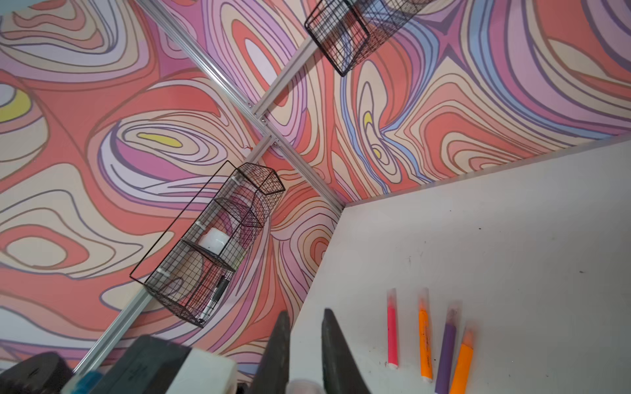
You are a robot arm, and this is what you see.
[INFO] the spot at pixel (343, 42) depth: 18.9 inches.
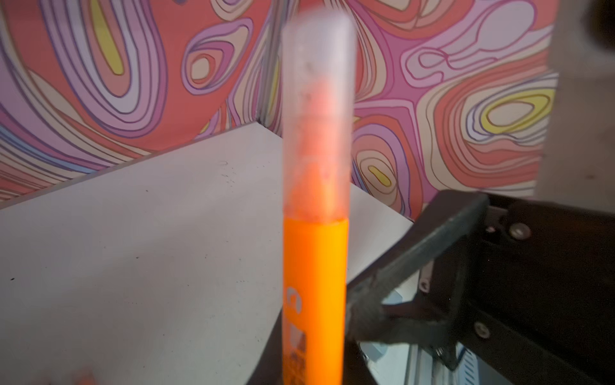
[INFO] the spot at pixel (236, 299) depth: 14.7 inches.
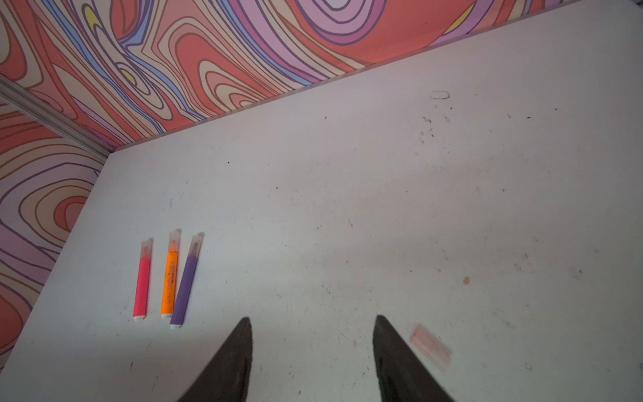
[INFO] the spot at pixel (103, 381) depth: 13.4 inches.
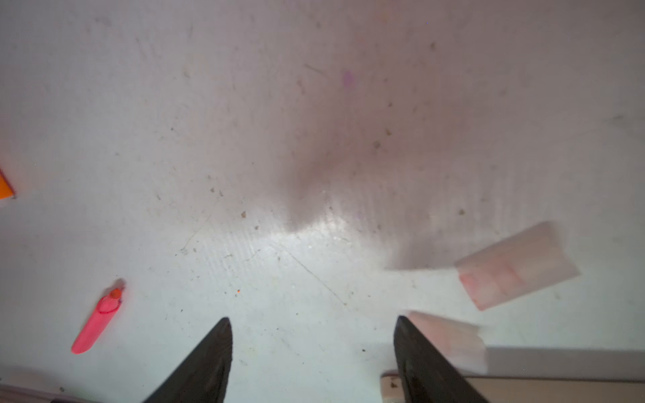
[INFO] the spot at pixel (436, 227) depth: 3.9 inches.
